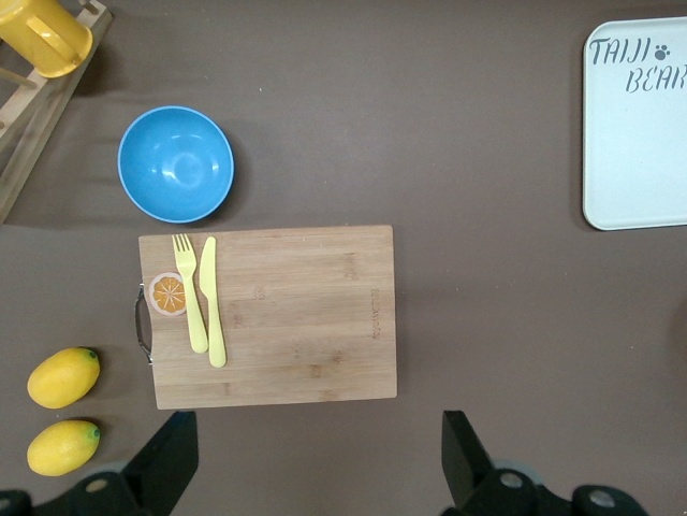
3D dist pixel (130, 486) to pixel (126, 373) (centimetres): 52.9
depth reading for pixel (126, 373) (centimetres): 56.7
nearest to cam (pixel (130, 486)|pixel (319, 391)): pixel (130, 486)
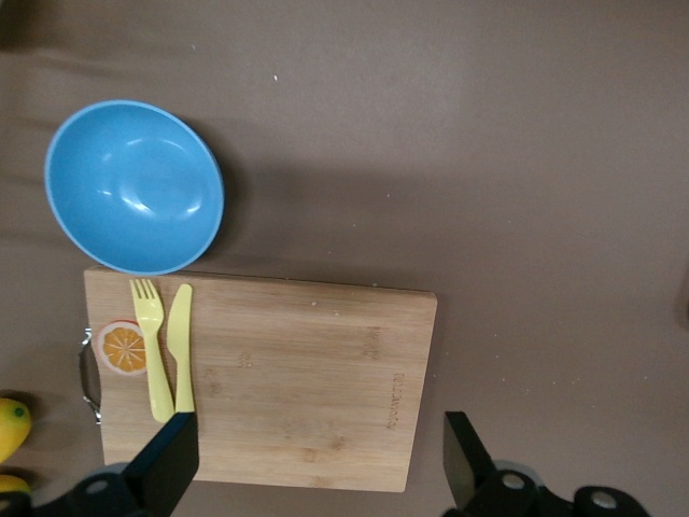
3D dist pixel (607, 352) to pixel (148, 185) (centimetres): 47.5
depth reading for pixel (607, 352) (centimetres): 43.1
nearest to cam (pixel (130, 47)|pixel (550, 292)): pixel (130, 47)
